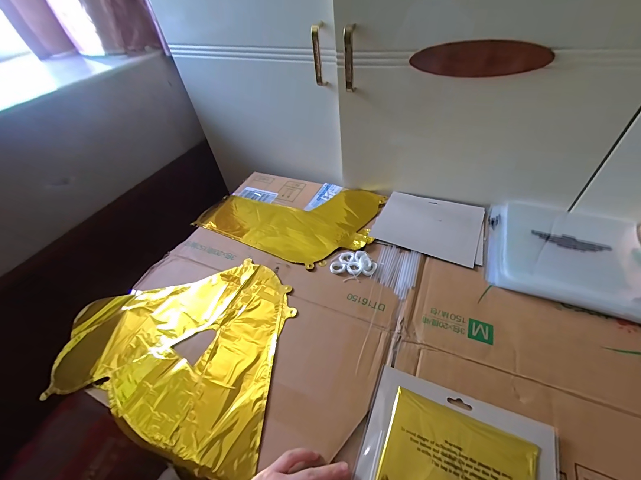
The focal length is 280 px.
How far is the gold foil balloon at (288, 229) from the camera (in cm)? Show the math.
Endpoints: (192, 223), (377, 214)
Real size ≈ 42.0 cm
Size in the image = √((377 − 192)² + (223 − 214)²) = 185 px
Depth = focal length × real size ÷ size in the image = 280 × 42.0 ÷ 185 = 63.6 cm
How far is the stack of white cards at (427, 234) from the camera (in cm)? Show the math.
Endpoints: (378, 215), (479, 241)
Real size ≈ 21.0 cm
Size in the image = √((479 − 378)² + (241 − 215)²) = 104 px
Depth = focal length × real size ÷ size in the image = 280 × 21.0 ÷ 104 = 56.5 cm
